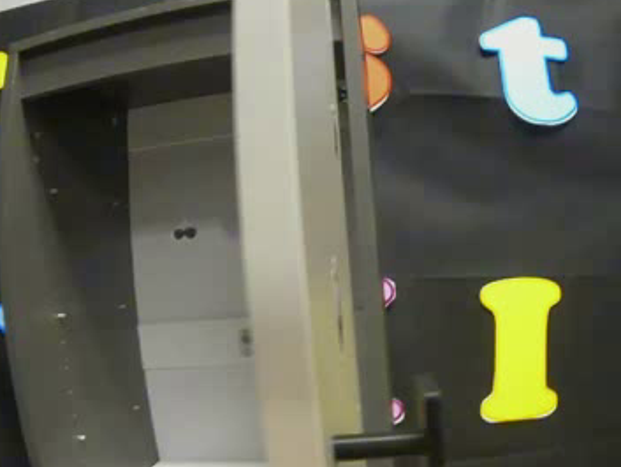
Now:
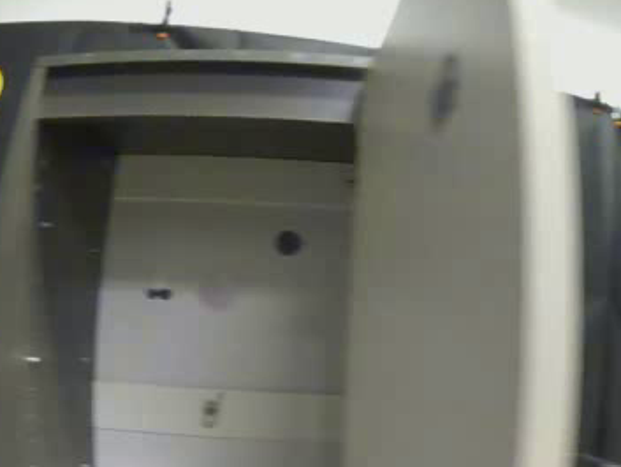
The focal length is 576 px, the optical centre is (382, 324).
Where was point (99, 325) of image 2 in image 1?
[134, 272]
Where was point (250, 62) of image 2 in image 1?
[207, 5]
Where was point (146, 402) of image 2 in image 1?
[186, 339]
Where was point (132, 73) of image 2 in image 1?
[109, 36]
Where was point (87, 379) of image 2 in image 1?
[129, 325]
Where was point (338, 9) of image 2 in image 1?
out of view
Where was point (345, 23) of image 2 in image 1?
out of view
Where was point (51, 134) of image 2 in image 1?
[38, 110]
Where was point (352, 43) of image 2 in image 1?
out of view
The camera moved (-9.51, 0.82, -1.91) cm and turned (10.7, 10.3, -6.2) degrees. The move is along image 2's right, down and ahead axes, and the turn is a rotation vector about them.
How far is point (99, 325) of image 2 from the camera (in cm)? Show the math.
Same point in image 1: (134, 272)
Lens distortion: too large to triangulate
Depth by eye ≈ 73.5 cm
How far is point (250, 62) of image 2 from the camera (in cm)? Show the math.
Same point in image 1: (207, 5)
Lens distortion: too large to triangulate
Depth by eye ≈ 52.5 cm
